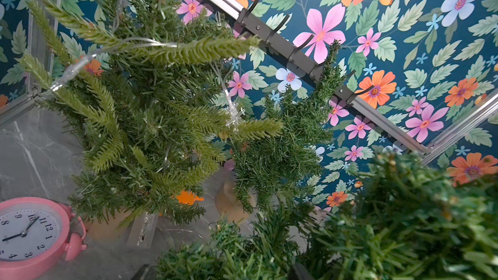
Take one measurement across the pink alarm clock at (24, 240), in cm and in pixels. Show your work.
True size ≈ 11.0 cm
Edge pixels: (19, 197), (30, 279)
Size in the image = sqrt((30 - 19)^2 + (279 - 197)^2) = 83 px
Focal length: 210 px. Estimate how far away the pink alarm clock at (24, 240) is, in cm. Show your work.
Distance from the camera = focal length * true size / size in the image = 210 * 11.0 / 83 = 27.8 cm
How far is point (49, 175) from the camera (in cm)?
39.9
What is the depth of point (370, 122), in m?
0.701
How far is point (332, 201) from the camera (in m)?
0.912
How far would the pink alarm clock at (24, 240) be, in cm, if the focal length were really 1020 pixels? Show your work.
Distance from the camera = focal length * true size / size in the image = 1020 * 11.0 / 83 = 135.2 cm
